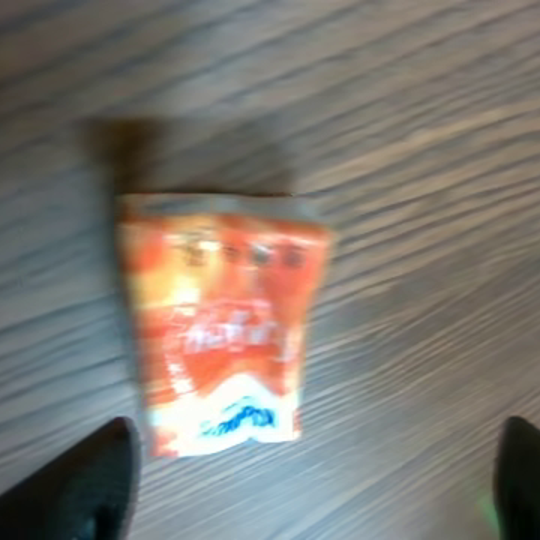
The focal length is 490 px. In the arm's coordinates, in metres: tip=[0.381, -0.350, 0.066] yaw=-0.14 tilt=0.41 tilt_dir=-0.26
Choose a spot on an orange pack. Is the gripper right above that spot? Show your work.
Orange pack: at (224, 252)
Spot straight below the gripper: (246, 335)
Offset right in the image ≈ -0.003 m
Offset up in the image ≈ 0.022 m
Image right, in the arm's axes = (cos(yaw), sin(yaw)) = (cos(-0.14), sin(-0.14)) = (0.990, -0.140)
Image up, in the arm's axes = (-sin(yaw), cos(yaw)) = (0.140, 0.990)
Move = offset right × image right + offset up × image up = -0.003 × (0.990, -0.140) + 0.022 × (0.140, 0.990) = (0.000, 0.022) m
New position = tip + move = (0.381, -0.350) + (0.000, 0.022) = (0.381, -0.328) m
Distance to move = √(0.000² + 0.022²) = 0.022 m
Lined up (within 0.02 m)? 0.022 ≥ 0.02, so no
